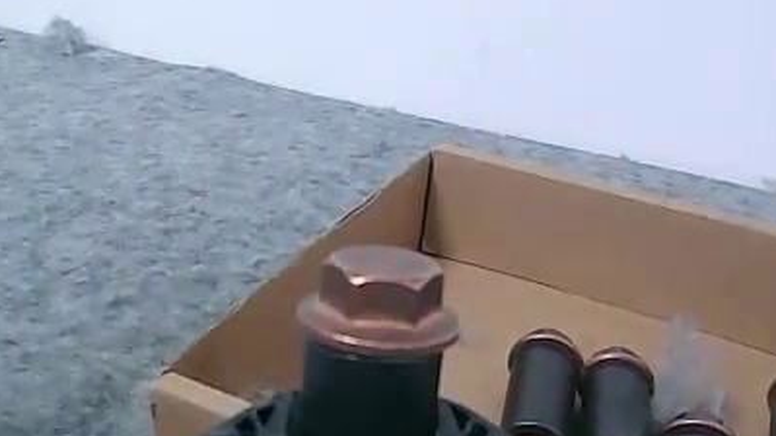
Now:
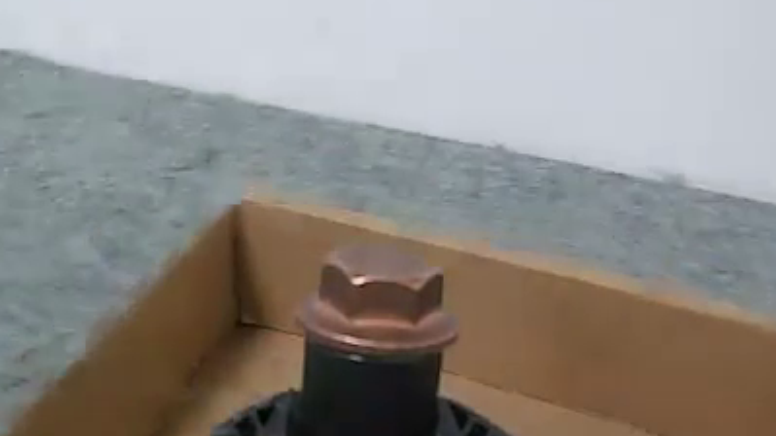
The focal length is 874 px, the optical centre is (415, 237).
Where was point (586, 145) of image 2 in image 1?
[699, 157]
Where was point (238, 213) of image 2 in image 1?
[431, 157]
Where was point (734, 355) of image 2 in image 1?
out of view
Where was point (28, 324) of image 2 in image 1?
[256, 245]
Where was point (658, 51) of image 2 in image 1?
[766, 76]
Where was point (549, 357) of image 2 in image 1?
[670, 282]
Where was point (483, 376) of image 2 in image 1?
[614, 300]
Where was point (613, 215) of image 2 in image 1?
[723, 210]
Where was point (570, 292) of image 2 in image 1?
[690, 226]
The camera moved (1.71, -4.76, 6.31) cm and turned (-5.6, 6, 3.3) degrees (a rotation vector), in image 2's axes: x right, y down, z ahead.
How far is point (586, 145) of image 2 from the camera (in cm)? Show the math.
Same point in image 1: (699, 157)
Lens distortion: small
Without the rotation = (699, 157) rotated by (5.6, -6, -3.3) degrees = (597, 60)
Shift in y = 60 − 145 = -85 px
Pixels from centre = 60 − 237 = -177 px
Depth = (focal length × move down − pixels from centre × move ahead) ÷ shift = (874 × (-4.76) − (-177) × 6.31) ÷ (-85) = (-4160.24 − (-1116.87)) ÷ (-85) = -3043.37 ÷ (-85) = 35.8 cm
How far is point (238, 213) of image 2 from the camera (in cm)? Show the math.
Same point in image 1: (431, 157)
Lens distortion: small
Without the rotation = (431, 157) rotated by (5.6, -6, -3.3) degrees = (332, 71)
Shift in y = 71 − 213 = -142 px
Pixels from centre = 71 − 237 = -166 px
Depth = (focal length × move down − pixels from centre × move ahead) ÷ shift = (874 × (-4.76) − (-166) × 6.31) ÷ (-142) = (-4160.24 − (-1047.46)) ÷ (-142) = -3112.78 ÷ (-142) = 21.9 cm
